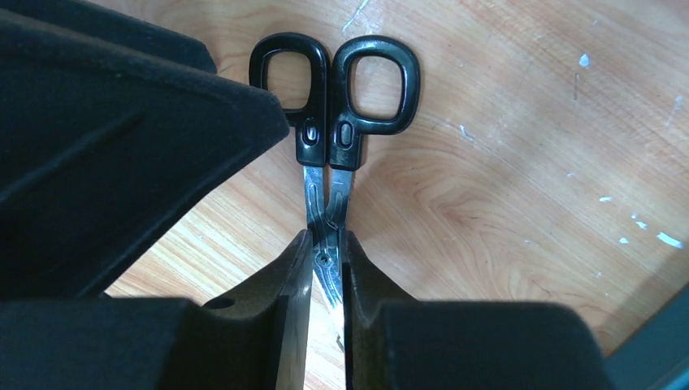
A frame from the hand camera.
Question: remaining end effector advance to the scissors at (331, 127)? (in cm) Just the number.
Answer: 2.2

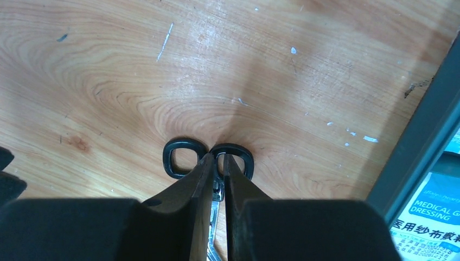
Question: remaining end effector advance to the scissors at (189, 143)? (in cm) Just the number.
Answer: 1.2

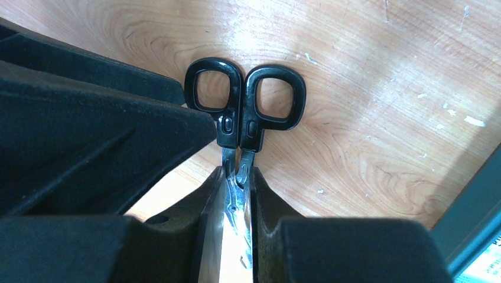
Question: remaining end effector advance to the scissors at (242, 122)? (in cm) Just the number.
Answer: 1.3

